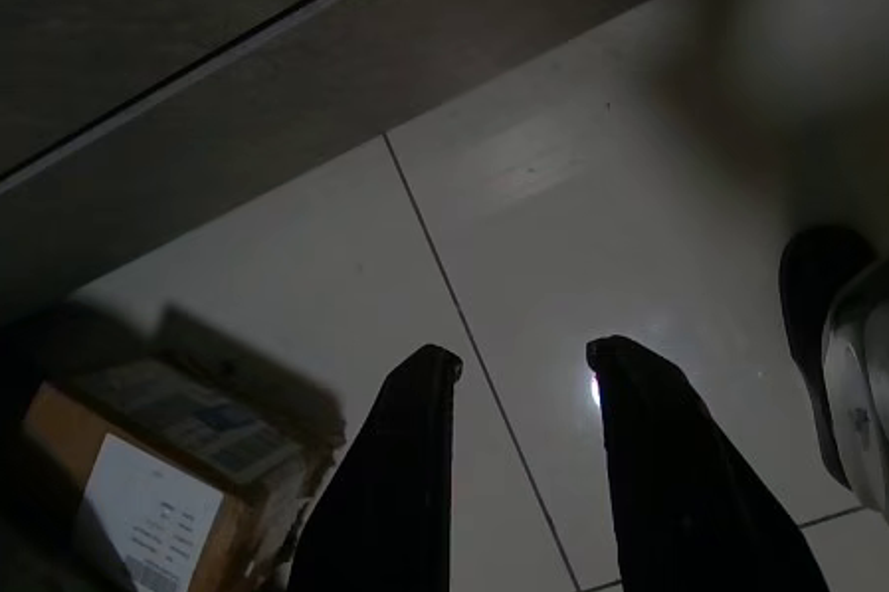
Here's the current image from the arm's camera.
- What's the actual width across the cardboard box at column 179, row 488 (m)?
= 0.223
